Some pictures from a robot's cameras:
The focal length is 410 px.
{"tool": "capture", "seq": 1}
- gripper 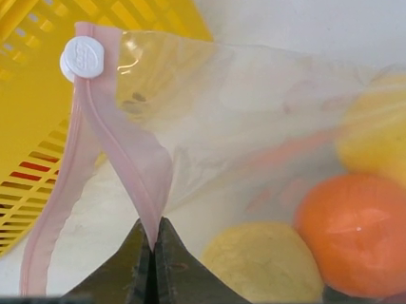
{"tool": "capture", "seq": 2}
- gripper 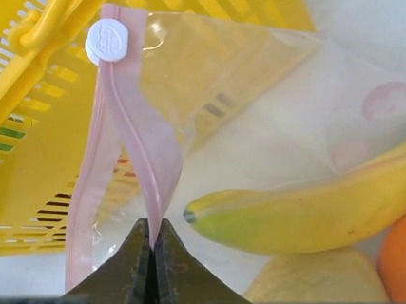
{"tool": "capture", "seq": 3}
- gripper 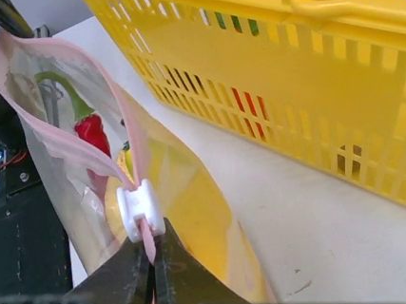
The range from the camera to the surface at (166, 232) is 12.3 cm.
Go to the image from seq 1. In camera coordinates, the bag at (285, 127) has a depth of 37.2 cm.
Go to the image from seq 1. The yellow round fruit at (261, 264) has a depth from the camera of 24.6 cm.
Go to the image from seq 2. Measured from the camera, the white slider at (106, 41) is 14.8 cm away.
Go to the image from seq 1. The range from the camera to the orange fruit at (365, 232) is 25.3 cm.
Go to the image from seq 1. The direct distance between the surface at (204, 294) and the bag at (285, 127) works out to 30.4 cm.
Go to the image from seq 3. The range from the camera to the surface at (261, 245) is 41.2 cm.
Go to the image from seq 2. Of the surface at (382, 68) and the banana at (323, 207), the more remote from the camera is the surface at (382, 68).
